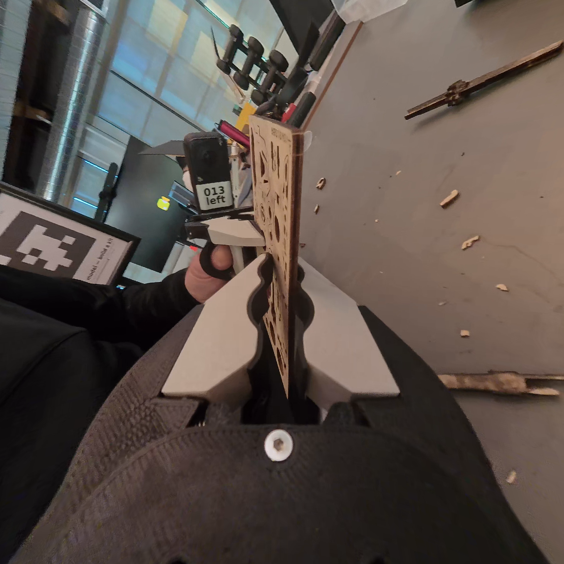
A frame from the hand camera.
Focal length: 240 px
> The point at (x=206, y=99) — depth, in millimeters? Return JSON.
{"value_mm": 4144}
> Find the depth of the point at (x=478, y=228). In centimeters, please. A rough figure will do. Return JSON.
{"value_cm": 13}
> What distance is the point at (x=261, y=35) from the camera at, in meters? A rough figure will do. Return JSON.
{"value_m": 3.91}
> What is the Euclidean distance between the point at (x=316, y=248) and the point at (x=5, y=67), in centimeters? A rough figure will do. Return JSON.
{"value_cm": 367}
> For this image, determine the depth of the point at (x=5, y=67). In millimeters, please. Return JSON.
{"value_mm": 2131}
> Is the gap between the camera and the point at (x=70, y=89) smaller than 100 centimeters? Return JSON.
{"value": false}
